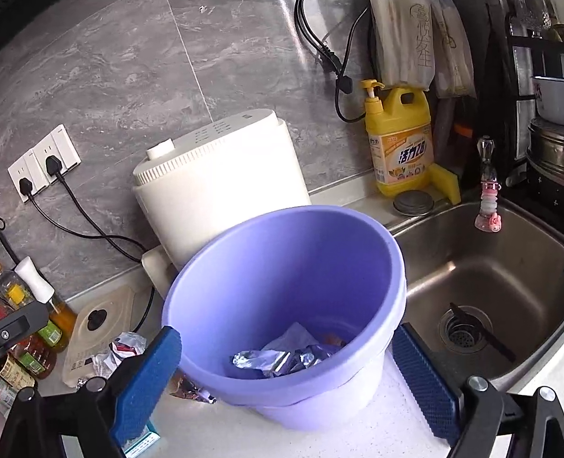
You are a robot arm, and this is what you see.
Prompt: Which is at less depth: the spot at pixel (324, 268) or the spot at pixel (430, 287)?
Response: the spot at pixel (324, 268)

Prompt: Is the spot at pixel (282, 455) in excess of 6 in from the lens? Yes or no?
Response: yes

Prompt: Quick one: depth of the spot at pixel (262, 155)? Roughly is fine.
Response: 11 in

Prompt: In this picture, how far from the camera is the spot at pixel (347, 165)? Roughly is fine.
Response: 22 in

Prompt: What distance separates the spot at pixel (290, 70) from the camera? Roughly is fine.
Response: 18 in

